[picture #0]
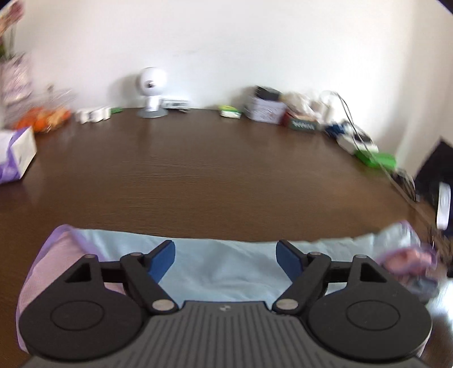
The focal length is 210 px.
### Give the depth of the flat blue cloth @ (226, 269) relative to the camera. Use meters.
About 0.205 metres.

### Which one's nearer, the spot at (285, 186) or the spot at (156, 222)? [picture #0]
That's the spot at (156, 222).

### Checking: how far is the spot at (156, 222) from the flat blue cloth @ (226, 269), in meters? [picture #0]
Around 0.103 metres.

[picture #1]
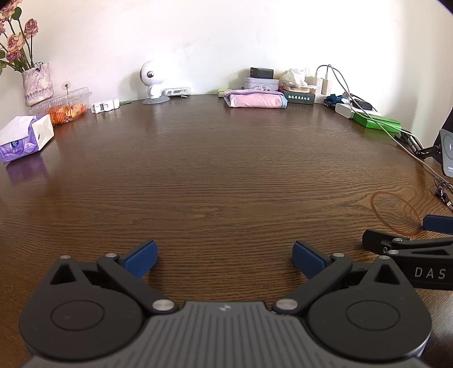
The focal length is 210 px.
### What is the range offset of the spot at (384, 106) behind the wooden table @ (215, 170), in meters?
Roughly 0.414 metres farther from the camera.

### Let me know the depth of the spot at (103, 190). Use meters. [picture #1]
About 0.223 metres from the camera.

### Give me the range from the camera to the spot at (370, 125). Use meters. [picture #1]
About 0.441 metres from the camera.

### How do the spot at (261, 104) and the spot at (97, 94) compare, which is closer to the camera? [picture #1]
That would be the spot at (261, 104).

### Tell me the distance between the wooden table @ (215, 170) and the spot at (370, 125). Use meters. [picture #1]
I get 0.451 metres.

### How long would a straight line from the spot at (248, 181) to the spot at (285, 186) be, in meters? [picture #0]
About 0.063 metres.

